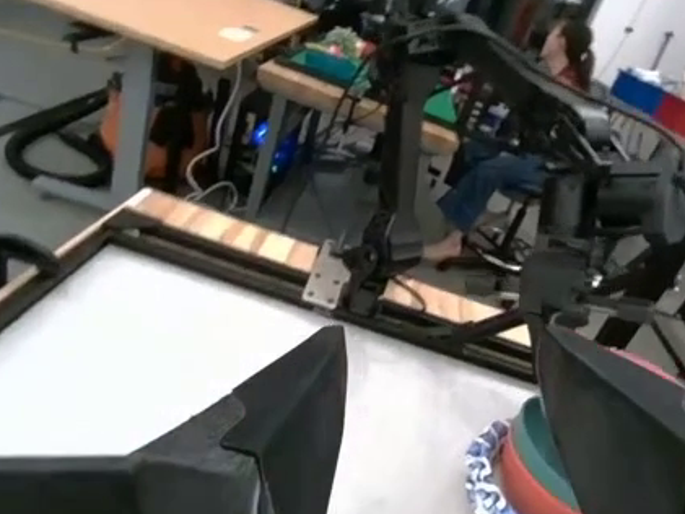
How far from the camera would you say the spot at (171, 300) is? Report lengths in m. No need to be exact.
0.72 metres.

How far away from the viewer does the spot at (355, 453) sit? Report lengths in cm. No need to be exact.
59 centimetres.

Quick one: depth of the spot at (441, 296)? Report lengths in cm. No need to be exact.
92 centimetres.

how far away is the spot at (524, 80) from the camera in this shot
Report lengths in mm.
551 millimetres.

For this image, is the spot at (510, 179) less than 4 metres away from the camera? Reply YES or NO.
YES.

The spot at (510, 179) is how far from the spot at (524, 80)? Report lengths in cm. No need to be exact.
199 centimetres.

